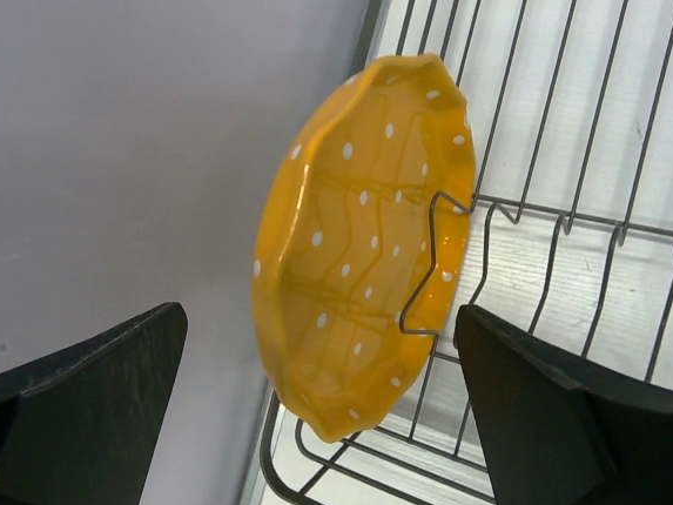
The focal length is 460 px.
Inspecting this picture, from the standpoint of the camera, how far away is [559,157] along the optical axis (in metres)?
0.308

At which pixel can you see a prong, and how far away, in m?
(432, 236), 0.271 m

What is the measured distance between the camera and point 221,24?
241mm

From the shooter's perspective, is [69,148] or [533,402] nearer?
[533,402]

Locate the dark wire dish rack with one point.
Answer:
(577, 219)

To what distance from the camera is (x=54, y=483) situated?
81 millimetres

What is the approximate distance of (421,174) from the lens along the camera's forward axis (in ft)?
0.847

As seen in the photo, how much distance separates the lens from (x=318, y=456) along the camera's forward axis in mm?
349

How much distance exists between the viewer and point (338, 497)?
1.115 ft

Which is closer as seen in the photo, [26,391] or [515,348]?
[26,391]

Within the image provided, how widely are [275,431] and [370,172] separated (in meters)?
0.237

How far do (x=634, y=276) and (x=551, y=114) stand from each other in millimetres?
120

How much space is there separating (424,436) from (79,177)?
269mm

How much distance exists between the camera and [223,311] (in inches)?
12.22

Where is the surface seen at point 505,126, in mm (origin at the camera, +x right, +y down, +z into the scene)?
(119, -88, 322)

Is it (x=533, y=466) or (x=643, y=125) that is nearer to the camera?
(x=533, y=466)

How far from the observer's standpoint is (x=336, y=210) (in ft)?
0.669

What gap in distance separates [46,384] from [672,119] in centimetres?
35.6

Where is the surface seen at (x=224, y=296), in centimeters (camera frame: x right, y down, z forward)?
(-7.5, 3.0, 30.7)
